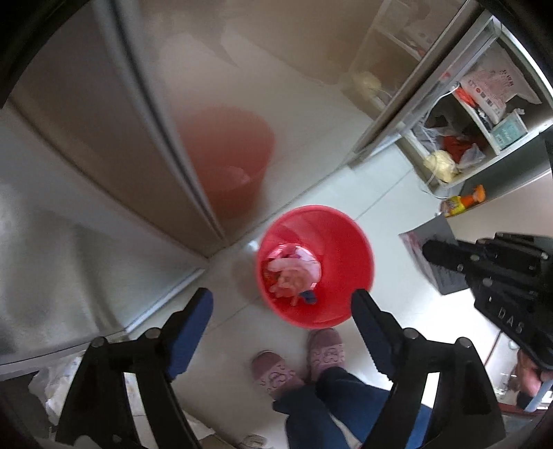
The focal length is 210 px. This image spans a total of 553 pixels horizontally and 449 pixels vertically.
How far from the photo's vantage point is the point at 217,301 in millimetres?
508

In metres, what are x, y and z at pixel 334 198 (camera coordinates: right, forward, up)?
(0.162, 0.616, 0.104)

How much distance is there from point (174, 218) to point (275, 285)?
323 mm

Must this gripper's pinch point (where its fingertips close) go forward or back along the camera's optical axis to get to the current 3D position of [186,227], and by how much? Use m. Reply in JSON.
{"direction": "forward", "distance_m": 0.108}

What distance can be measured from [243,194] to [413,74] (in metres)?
0.36

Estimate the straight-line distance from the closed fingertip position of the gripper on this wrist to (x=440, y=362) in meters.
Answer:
0.10

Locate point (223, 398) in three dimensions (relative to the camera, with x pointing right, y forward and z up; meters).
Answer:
(-0.162, 0.443, -0.467)

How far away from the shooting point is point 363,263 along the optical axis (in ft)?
1.18

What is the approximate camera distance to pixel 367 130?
0.39 m

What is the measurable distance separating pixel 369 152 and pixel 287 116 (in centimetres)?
46.0

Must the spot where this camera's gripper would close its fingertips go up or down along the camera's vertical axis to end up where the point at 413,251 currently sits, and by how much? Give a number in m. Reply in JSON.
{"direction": "up", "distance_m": 0.020}

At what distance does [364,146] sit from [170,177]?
0.56m

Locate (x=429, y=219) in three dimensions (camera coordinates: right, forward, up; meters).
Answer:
(0.575, 0.673, 0.053)

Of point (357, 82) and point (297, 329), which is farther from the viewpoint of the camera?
point (297, 329)

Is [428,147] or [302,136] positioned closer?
[302,136]

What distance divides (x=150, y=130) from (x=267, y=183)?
0.738 ft

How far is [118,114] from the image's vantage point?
0.205 feet

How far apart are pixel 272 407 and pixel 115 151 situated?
1.991ft

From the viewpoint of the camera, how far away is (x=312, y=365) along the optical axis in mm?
479

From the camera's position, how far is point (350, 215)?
61.3 centimetres

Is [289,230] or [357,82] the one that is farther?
[289,230]

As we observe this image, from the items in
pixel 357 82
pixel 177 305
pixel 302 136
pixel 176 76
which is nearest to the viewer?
pixel 176 76

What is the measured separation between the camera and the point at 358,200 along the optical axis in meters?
0.63

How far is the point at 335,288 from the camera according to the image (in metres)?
0.43

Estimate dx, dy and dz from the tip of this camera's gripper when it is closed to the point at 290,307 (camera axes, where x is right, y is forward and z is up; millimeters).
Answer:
(21, 315, -130)

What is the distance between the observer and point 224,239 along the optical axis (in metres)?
0.43

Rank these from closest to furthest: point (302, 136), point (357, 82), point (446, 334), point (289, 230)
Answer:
point (357, 82) < point (302, 136) < point (289, 230) < point (446, 334)
